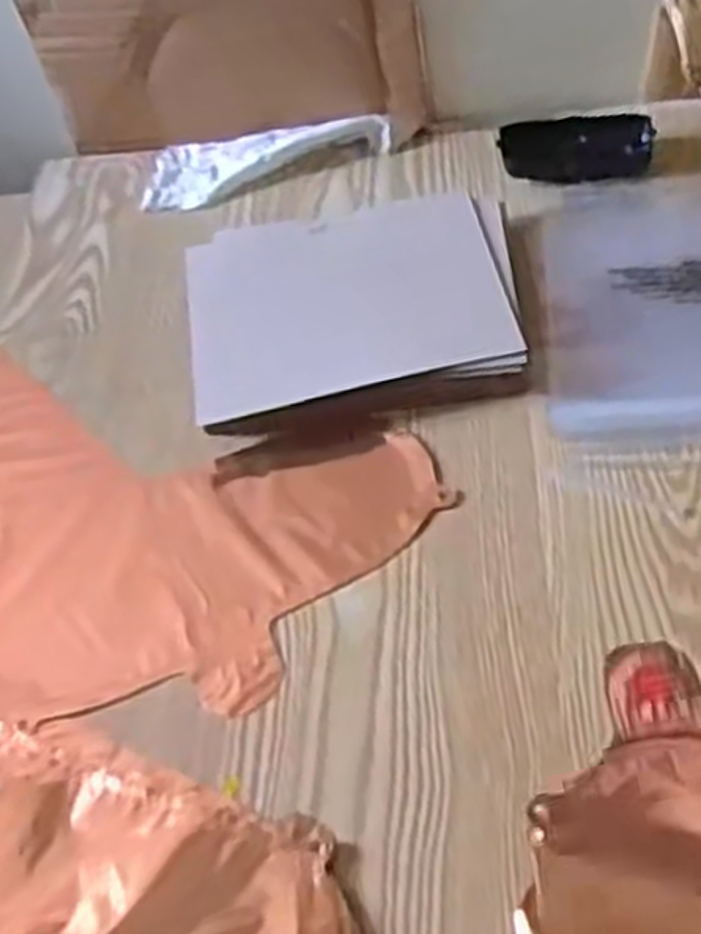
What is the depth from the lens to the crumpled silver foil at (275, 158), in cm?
80.5
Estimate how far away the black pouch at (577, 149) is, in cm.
78.6
